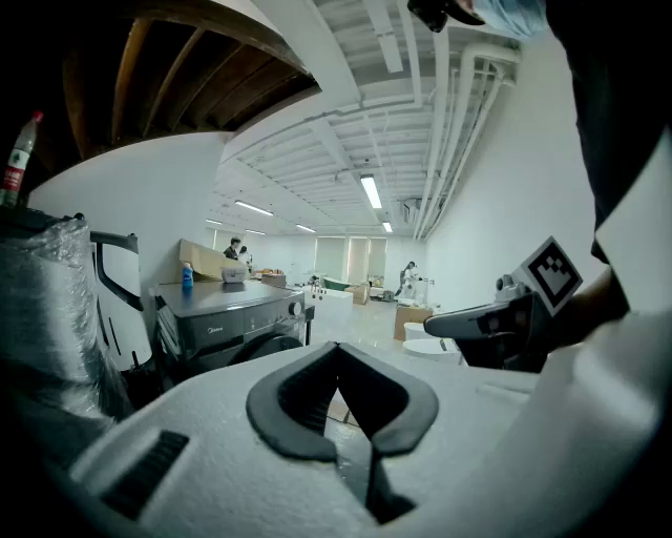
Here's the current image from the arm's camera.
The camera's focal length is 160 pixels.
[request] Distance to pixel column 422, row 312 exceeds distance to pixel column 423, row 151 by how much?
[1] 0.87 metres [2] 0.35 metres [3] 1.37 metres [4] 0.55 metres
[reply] 1
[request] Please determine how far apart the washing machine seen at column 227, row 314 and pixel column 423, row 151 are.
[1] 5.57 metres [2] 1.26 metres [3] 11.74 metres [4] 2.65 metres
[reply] 4
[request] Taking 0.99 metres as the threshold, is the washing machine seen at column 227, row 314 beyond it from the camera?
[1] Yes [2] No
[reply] 2
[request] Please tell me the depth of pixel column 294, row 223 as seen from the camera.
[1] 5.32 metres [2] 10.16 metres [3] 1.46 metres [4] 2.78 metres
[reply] 1
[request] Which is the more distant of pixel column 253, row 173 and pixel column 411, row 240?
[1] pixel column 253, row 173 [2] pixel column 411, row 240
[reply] 2
